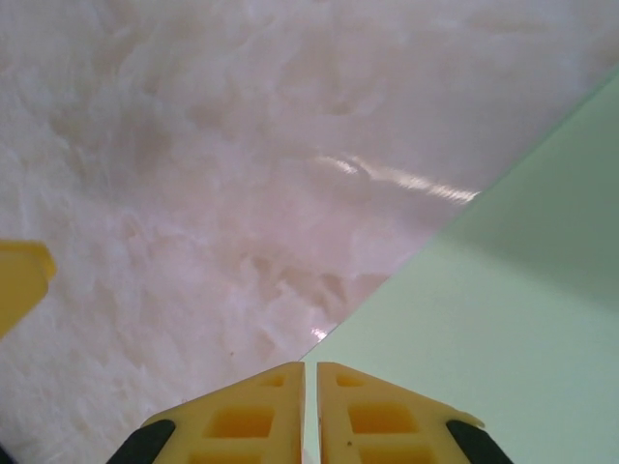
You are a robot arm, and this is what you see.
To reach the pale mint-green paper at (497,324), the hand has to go right.
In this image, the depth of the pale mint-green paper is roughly 12.9 cm.
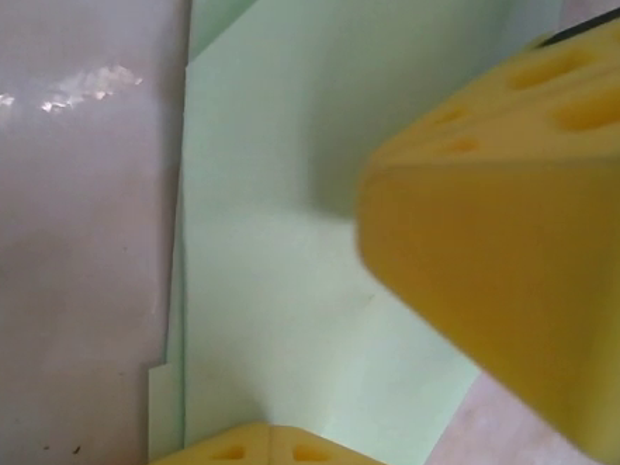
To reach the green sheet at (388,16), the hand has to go right.
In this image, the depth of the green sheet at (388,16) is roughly 9.0 cm.
